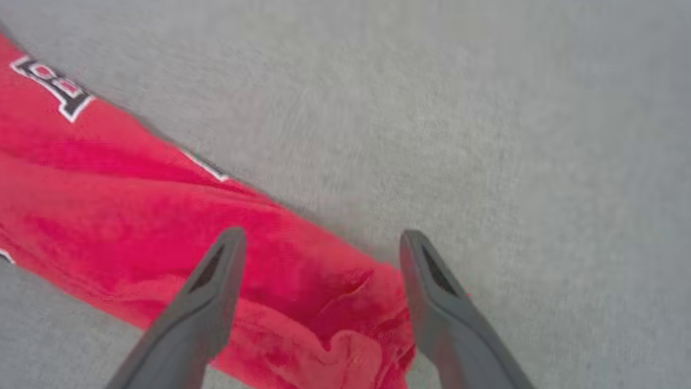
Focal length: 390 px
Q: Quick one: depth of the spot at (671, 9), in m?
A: Its depth is about 0.310 m.
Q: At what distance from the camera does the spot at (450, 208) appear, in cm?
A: That's 22.6 cm.
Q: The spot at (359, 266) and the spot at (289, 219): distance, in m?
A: 0.037 m
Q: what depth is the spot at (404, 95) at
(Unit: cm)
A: Estimated at 24.7 cm.
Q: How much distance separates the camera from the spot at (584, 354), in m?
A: Somewhere near 0.209 m.
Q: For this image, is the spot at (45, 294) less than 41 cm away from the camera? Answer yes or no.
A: Yes.
